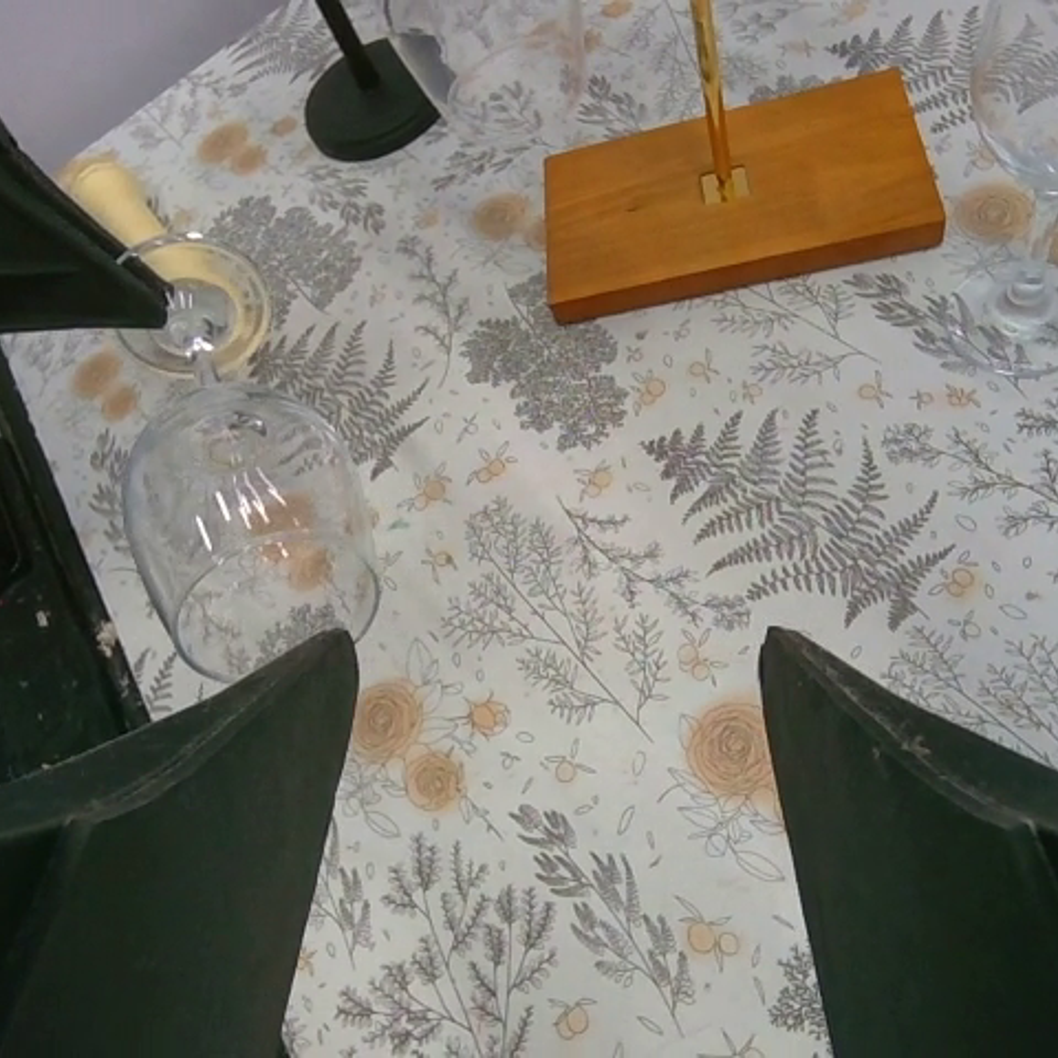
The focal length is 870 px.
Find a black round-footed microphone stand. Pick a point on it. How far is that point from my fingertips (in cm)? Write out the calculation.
Where the fingertips would meet: at (557, 650), depth ≈ 14.9 cm
Black round-footed microphone stand: at (366, 109), depth ≈ 61.9 cm
Forward = object depth - fingertip depth = 61.9 - 14.9 = 47.0 cm
Right of the fingertips ≈ -14.1 cm
Down from the fingertips ≈ -32.8 cm
Straight-line distance = √(forward² + right² + down²) = √(47.0² + (-14.1)² + (-32.8)²) = 59.0 cm
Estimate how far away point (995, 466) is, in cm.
39.6
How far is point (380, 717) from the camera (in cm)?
42.7
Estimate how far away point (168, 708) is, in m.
0.46
